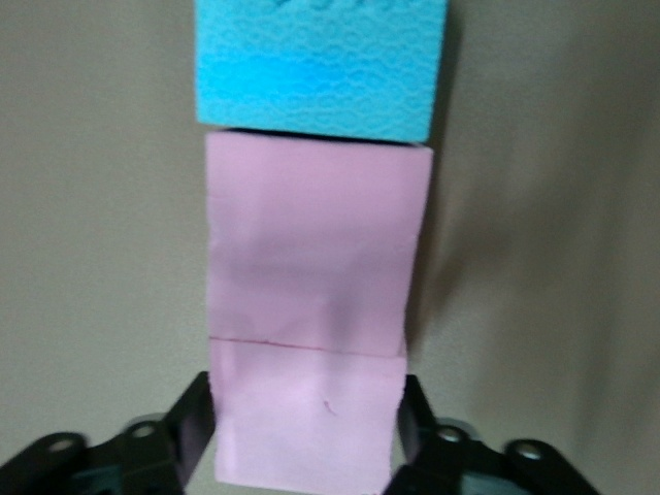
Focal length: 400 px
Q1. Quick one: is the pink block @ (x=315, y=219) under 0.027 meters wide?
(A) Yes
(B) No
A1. B

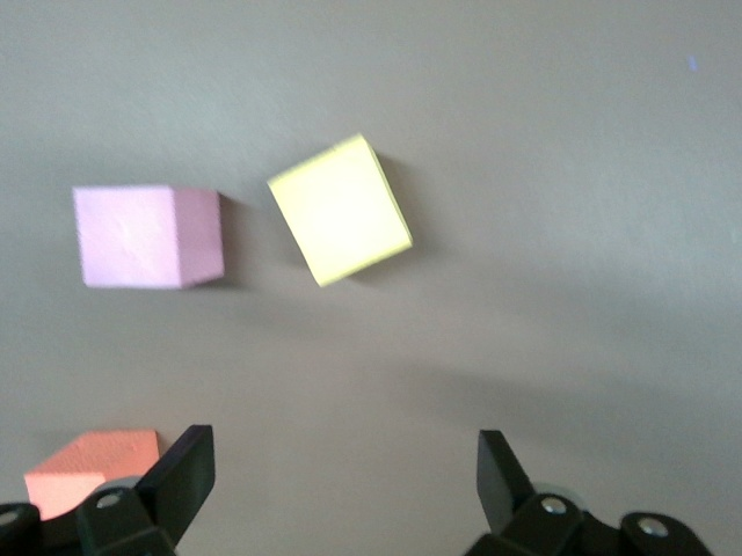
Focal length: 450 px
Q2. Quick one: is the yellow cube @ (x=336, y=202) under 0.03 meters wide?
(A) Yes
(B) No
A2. B

